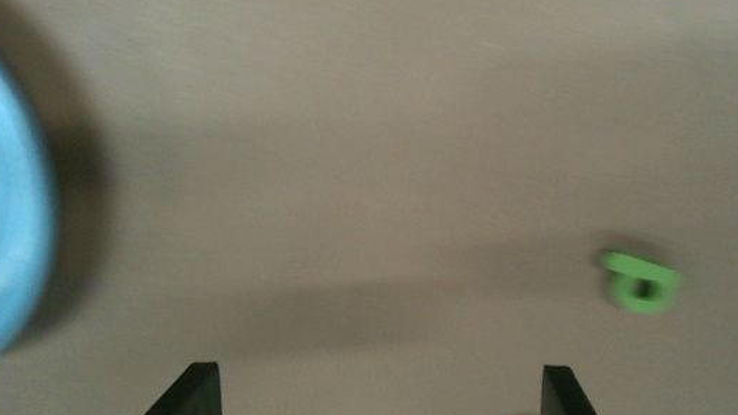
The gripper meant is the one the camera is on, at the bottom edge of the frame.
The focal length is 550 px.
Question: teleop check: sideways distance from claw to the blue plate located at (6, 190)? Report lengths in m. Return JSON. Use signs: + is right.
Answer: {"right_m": -0.174}

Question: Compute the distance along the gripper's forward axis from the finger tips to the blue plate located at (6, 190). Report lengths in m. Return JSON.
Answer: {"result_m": 0.086}

